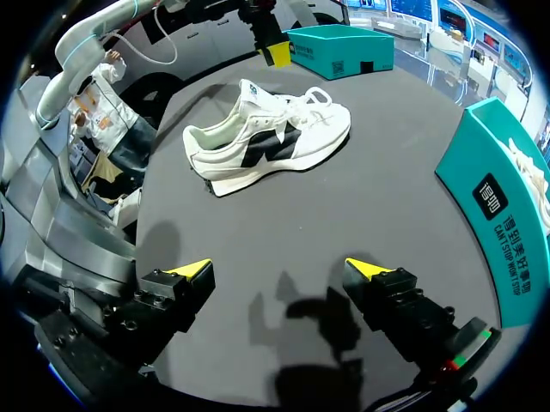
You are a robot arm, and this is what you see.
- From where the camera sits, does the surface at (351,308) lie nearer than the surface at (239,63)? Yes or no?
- yes
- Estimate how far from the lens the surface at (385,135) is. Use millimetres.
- approx. 299 millimeters
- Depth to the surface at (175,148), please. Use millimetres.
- approx. 454 millimeters
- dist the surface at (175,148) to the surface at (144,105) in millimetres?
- approx. 2416 millimeters
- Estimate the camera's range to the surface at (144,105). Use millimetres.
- approx. 1831 millimeters
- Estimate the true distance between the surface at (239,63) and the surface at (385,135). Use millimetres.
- approx. 900 millimeters
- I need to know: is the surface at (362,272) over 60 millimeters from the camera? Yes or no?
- yes
